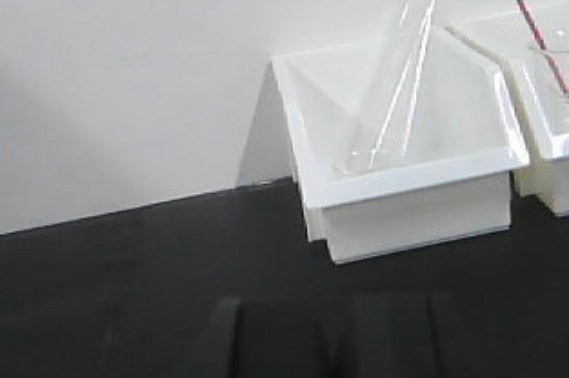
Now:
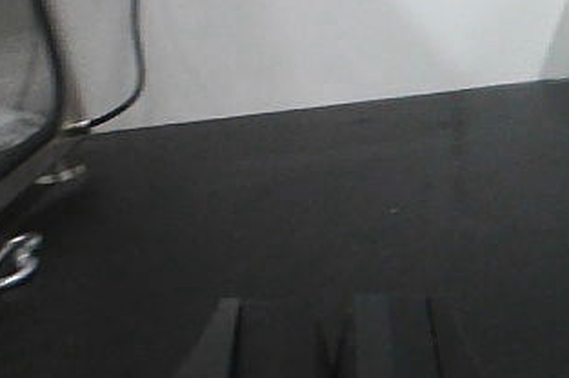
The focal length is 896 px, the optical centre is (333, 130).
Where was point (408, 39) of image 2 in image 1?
[67, 149]
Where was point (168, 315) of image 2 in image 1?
out of view
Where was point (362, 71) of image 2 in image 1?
[11, 195]
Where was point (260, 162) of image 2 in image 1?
out of view
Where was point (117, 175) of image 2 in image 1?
out of view
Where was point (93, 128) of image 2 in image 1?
out of view
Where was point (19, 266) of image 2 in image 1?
out of view
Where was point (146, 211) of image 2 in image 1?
out of view
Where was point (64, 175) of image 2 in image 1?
out of view
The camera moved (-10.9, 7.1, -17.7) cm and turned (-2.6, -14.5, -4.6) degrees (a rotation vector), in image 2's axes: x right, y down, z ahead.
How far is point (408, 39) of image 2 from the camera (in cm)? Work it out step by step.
Match in image 1: (67, 149)
Lens distortion: small
Corrected for the turn = (67, 149) rotated by (2.6, 14.5, 4.6) degrees = (302, 97)
Parallax in x = 302 - 408 = -106 px
Pixels from centre = 302 - 333 = -31 px
Depth = (focal length * move right - pixels from centre * move ahead) / parallax = (896 * (-10.9) - (-31) * (-17.7)) / (-106) = (-9766.4 - 548.7) / (-106) = -10315.1 / (-106) = 97.3 cm
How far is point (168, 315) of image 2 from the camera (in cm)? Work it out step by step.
Match in image 1: out of view, so can't triangulate
Depth: about 59.6 cm
